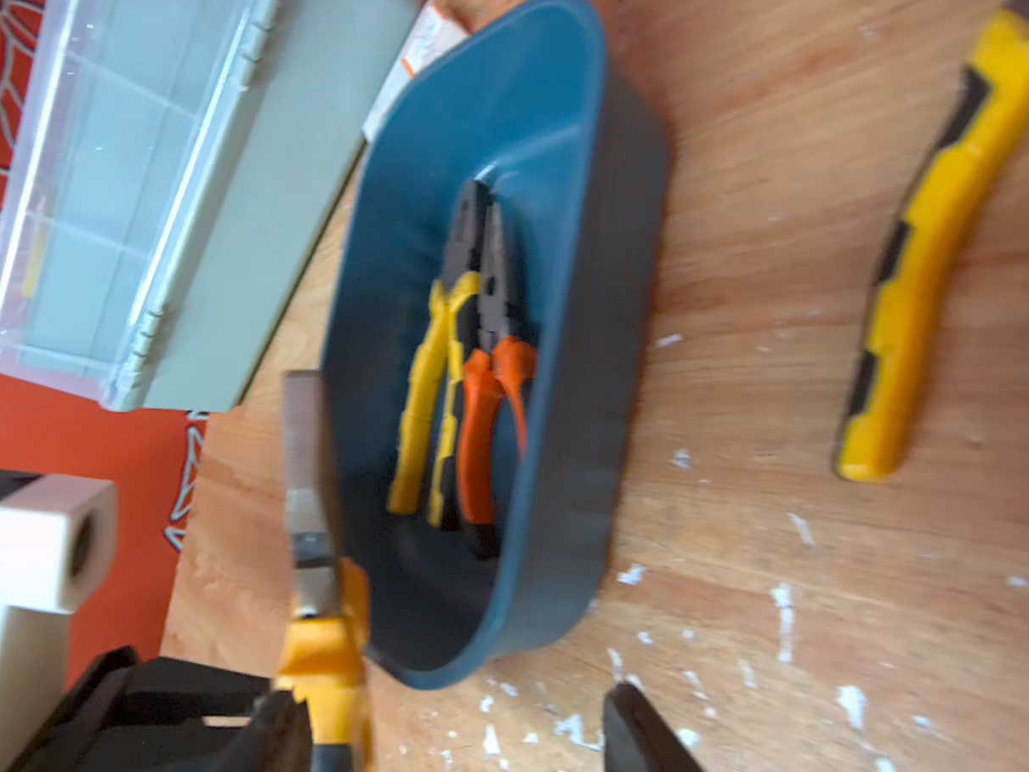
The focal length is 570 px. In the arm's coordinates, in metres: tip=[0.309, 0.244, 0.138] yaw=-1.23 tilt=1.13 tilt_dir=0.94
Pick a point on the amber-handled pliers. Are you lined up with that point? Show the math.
Amber-handled pliers: pixel (499, 371)
Where the gripper would land, going straight down: (780, 686)
Gap right in the picture ≈ -0.090 m
Gap up in the picture ≈ 0.119 m
Picture right, in the arm's axes = (cos(yaw), sin(yaw)) = (cos(-1.23), sin(-1.23)) = (0.334, -0.942)
Picture up, in the arm's axes = (-sin(yaw), cos(yaw)) = (0.942, 0.334)
Move = gap right × picture right + gap up × picture up = -0.090 × (0.334, -0.942) + 0.119 × (0.942, 0.334) = (0.082, 0.125) m
Goal = tip + move = (0.309, 0.244) + (0.082, 0.125) = (0.391, 0.369) m
Length of the move = √(0.082² + 0.125²) = 0.149 m
Lined up (within 0.02 m)? 0.149 ≥ 0.02, so no
